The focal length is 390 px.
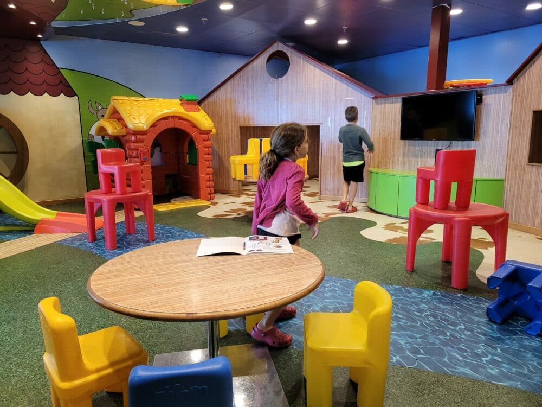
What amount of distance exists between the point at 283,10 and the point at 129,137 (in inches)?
131

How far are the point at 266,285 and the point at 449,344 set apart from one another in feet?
5.09

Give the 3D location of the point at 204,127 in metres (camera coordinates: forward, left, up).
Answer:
(7.46, 1.28, 1.46)

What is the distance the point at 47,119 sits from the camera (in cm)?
753

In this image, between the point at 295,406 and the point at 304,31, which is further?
the point at 304,31

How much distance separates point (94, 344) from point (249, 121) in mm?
6889

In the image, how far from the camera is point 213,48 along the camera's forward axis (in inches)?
361

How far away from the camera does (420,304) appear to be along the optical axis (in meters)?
3.06

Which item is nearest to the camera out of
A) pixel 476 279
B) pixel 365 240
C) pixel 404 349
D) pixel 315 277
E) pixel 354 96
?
pixel 315 277

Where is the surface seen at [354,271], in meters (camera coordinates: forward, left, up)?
(3.79, -0.82, -0.66)

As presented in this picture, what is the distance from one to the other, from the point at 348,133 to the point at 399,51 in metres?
4.83

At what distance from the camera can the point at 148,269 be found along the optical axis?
1.84 m

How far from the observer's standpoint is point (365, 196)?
7.32 meters

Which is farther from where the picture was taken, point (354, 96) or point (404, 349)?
point (354, 96)

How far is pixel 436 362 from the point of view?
7.58ft

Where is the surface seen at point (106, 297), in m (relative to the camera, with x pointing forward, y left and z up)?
(1.53, 0.65, -0.37)

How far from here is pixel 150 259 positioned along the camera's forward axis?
1.99m

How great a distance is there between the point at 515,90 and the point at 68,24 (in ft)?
23.1

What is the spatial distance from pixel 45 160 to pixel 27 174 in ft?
1.35

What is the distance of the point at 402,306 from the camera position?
302cm

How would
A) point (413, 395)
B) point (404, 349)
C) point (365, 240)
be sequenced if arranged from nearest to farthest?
1. point (413, 395)
2. point (404, 349)
3. point (365, 240)

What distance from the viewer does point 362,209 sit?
673cm

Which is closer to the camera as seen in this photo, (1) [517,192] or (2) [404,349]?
(2) [404,349]
